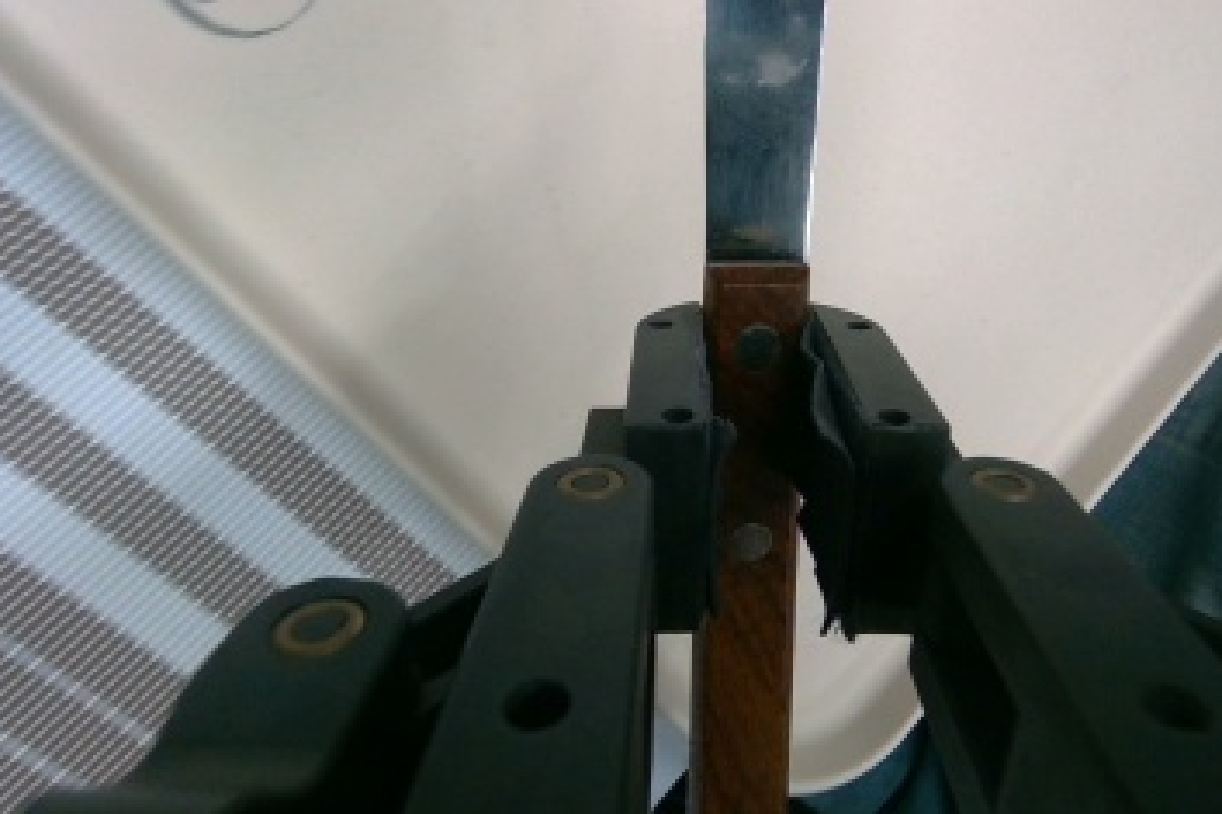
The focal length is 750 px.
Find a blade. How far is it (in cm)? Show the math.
Position in the image: (763, 39)
Edge pixels: (707, 126), (811, 126)
Apparent size = 811 - 707 = 104 px
True size ≈ 1.3 cm
Distance = focal length · true size / apparent size = 750 · 1.3 / 104 = 9.4 cm
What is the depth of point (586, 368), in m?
0.16
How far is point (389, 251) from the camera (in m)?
0.14
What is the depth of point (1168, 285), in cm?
21.5
